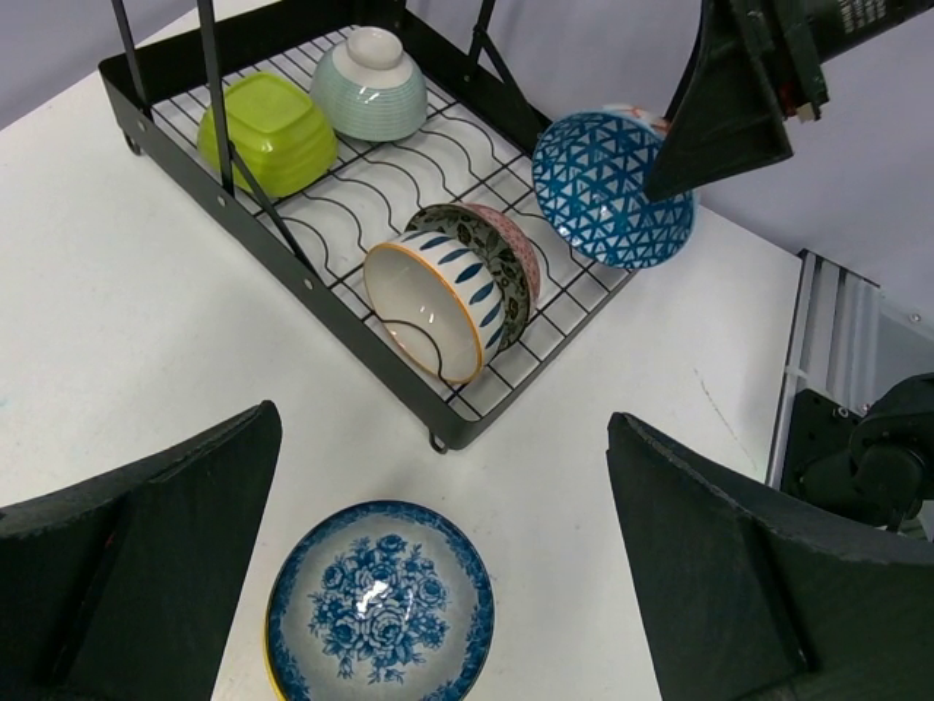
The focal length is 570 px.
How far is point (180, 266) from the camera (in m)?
0.443
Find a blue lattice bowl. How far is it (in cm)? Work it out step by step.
Pixel: (594, 156)
Edge pixels: (569, 117), (654, 264)
Size in the image = sqrt((654 - 569)**2 + (264 - 117)**2) = 170 px
True size ~ 11.2 cm
Depth = focal length * true size / size in the image = 570 * 11.2 / 170 = 37.6 cm
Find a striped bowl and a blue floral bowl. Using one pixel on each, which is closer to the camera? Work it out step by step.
Striped bowl: at (435, 314), depth ~ 42.7 cm
Blue floral bowl: at (381, 602), depth ~ 34.2 cm
Compare the depths: 34.2 < 42.7
Answer: blue floral bowl
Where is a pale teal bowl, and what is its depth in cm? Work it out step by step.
Pixel: (368, 83)
Edge pixels: (338, 46), (404, 137)
Size in the image = sqrt((404 - 338)**2 + (137 - 46)**2) = 112 px
True size ~ 9.4 cm
Depth = focal length * true size / size in the image = 570 * 9.4 / 112 = 47.8 cm
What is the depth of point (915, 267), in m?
0.591
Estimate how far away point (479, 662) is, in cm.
30.3
